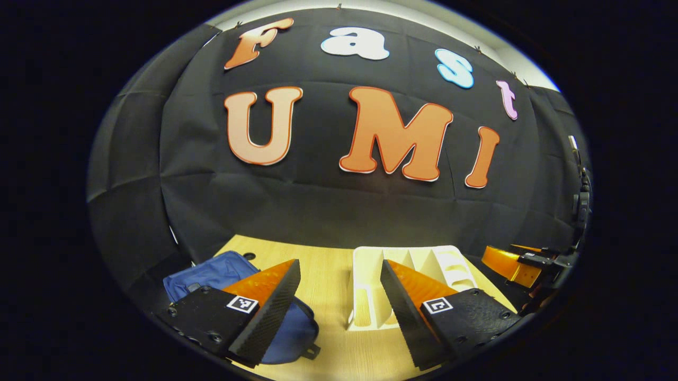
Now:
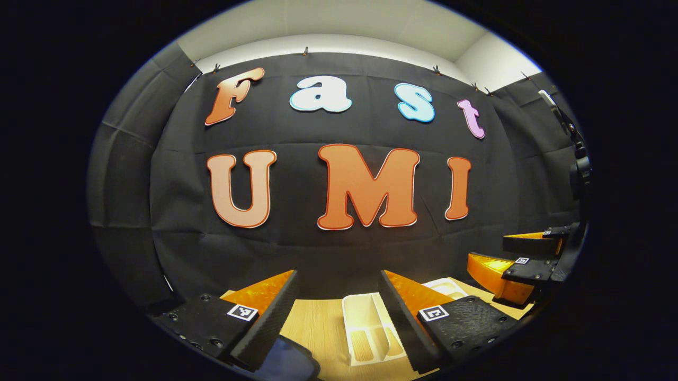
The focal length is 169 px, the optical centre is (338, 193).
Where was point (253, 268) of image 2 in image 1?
[264, 208]
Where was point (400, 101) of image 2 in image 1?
[440, 63]
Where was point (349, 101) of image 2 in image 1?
[387, 52]
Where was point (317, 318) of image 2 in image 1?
[322, 269]
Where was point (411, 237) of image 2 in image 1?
[429, 194]
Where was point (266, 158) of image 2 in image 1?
[291, 94]
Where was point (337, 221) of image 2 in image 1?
[359, 164]
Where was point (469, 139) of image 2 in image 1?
[502, 116]
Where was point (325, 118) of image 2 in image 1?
[359, 63]
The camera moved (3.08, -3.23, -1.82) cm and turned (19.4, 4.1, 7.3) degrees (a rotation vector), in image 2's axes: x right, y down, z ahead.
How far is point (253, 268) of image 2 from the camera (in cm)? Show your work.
Match in image 1: (264, 208)
Lens distortion: too large to triangulate
Estimated depth ≈ 55.6 cm
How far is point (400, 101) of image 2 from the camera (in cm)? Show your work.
Match in image 1: (440, 63)
Lens distortion: too large to triangulate
Estimated depth ≈ 54.8 cm
